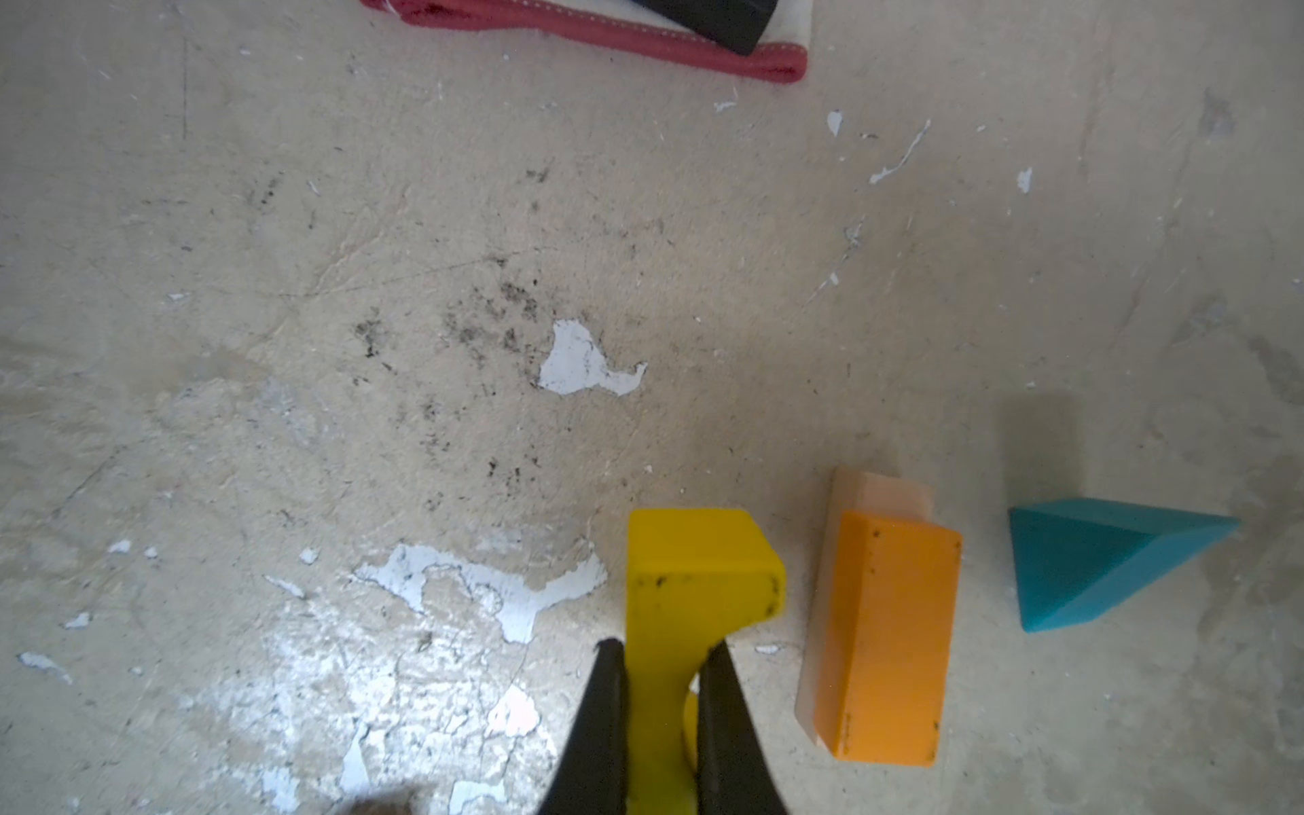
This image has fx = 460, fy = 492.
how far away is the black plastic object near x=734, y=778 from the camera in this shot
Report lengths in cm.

about 6.0 cm

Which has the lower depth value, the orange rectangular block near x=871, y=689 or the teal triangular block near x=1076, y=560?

the orange rectangular block

